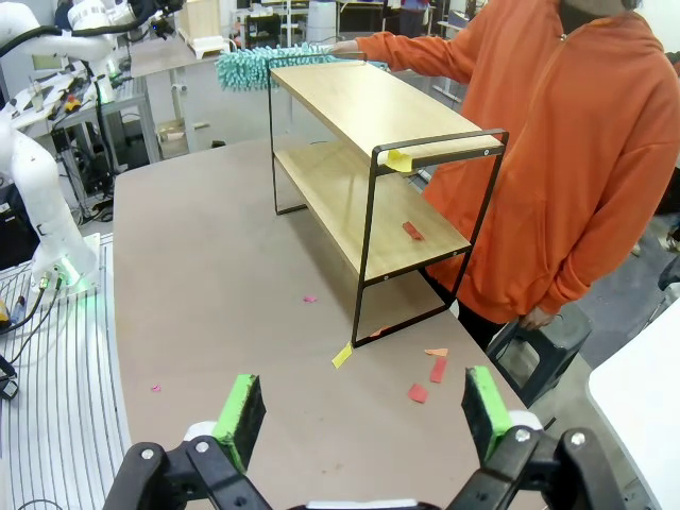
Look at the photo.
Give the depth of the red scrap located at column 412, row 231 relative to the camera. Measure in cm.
57.3 cm

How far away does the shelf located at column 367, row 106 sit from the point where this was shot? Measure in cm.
50.0 cm

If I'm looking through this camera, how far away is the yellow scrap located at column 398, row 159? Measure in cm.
40.1 cm

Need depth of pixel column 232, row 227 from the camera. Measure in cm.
85.6 cm

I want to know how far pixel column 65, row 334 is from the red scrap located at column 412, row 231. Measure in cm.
82.8 cm

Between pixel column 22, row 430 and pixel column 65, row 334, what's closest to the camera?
Pixel column 22, row 430

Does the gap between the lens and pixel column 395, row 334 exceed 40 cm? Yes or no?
Yes

